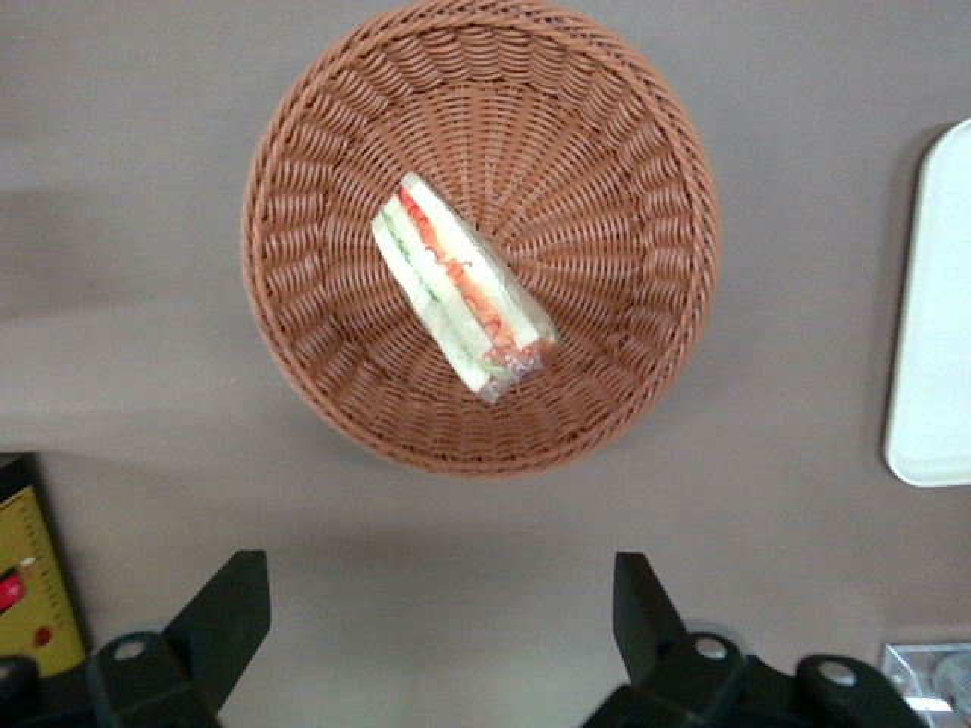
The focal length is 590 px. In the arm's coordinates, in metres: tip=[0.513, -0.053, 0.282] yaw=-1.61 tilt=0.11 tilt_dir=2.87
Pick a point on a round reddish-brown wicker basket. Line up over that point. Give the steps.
Round reddish-brown wicker basket: at (551, 135)
Spot straight below the gripper: (471, 396)
Offset right in the image: about 0.048 m
Offset up in the image: about 0.138 m
Image right, in the arm's axes = (cos(yaw), sin(yaw)) = (cos(-1.61), sin(-1.61)) = (-0.039, -0.999)
Image up, in the arm's axes = (-sin(yaw), cos(yaw)) = (0.999, -0.039)
Move = offset right * image right + offset up * image up = 0.048 * (-0.039, -0.999) + 0.138 * (0.999, -0.039) = (0.136, -0.053) m
New position = tip + move = (0.513, -0.053) + (0.136, -0.053) = (0.649, -0.106) m
Length of the move = sqrt(0.136^2 + (-0.053)^2) = 0.146 m
Lined up already (within 0.02 m)? 0.146 >= 0.02, so no
